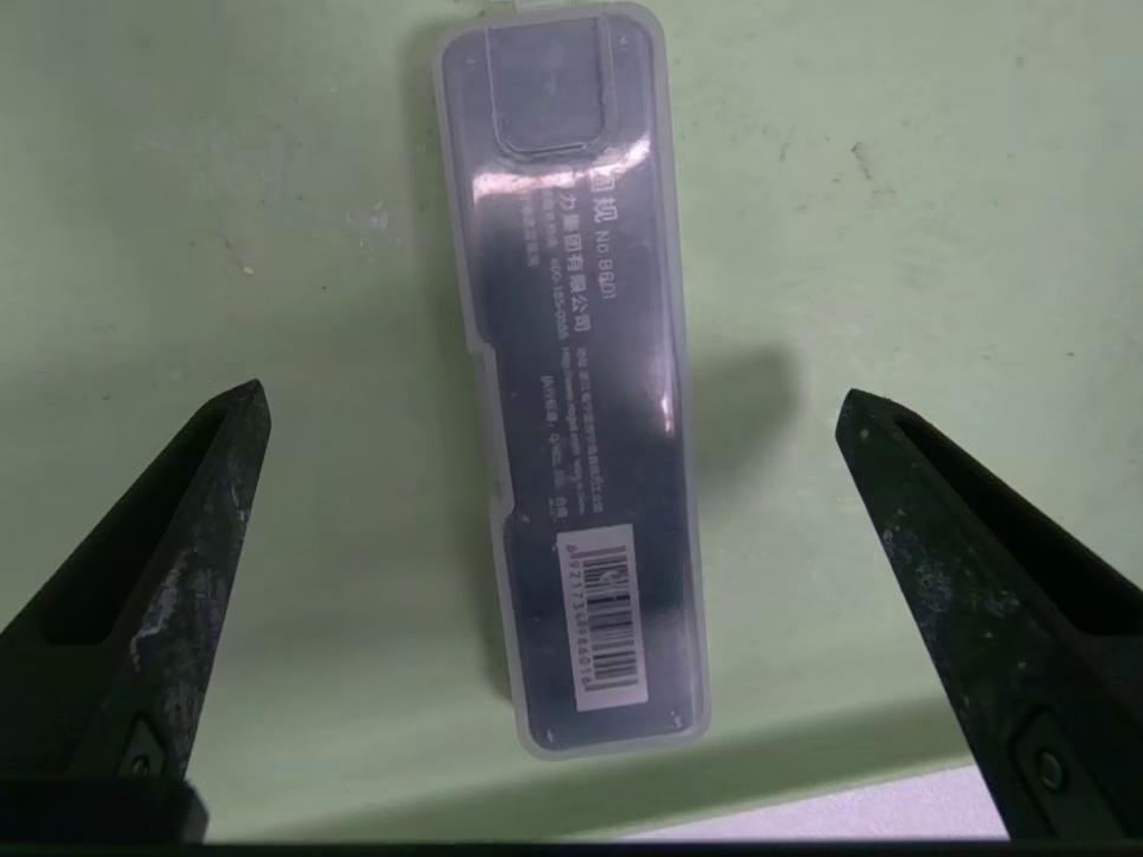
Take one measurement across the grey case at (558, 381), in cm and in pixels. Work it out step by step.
Real size ~ 3.4 cm
Endpoints: (484, 388), (685, 371)
Size in the image = sqrt((685 - 484)**2 + (388 - 371)**2) = 202 px
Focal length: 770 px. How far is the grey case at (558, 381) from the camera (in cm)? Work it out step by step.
Depth = focal length * real size / size in the image = 770 * 3.4 / 202 = 13.0 cm
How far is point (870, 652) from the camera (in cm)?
15.3
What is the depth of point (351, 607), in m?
0.149
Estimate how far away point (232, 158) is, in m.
0.132
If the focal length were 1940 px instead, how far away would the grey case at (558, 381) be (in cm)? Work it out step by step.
Depth = focal length * real size / size in the image = 1940 * 3.4 / 202 = 32.7 cm
